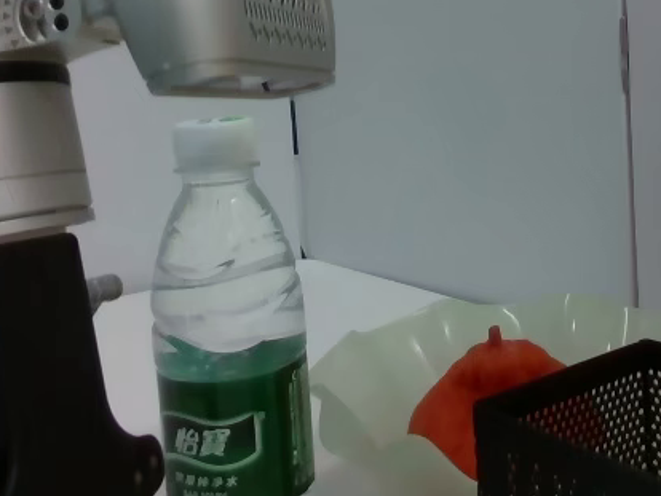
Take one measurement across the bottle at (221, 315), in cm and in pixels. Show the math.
Real size ~ 5.8 cm
Edges: (154, 320), (304, 311)
Size in pixels = sqrt((304 - 154)**2 + (320 - 311)**2) = 150 px
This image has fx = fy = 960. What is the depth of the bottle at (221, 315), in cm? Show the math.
Depth = focal length * real size / size in pixels = 960 * 5.8 / 150 = 37.1 cm
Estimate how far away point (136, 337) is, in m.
0.711
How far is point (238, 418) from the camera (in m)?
0.365
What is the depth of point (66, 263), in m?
0.250
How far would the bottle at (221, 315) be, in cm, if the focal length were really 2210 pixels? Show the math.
Depth = focal length * real size / size in pixels = 2210 * 5.8 / 150 = 85.5 cm
